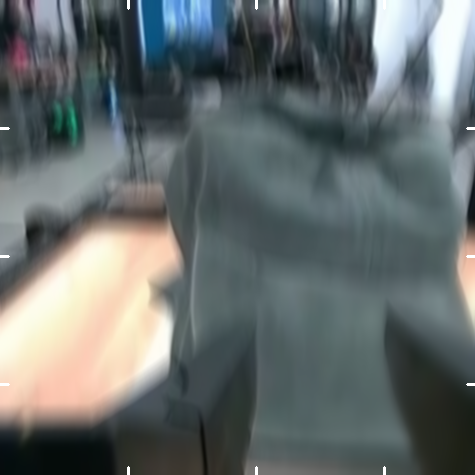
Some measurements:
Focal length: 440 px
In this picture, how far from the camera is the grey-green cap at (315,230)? 205 mm, roughly.
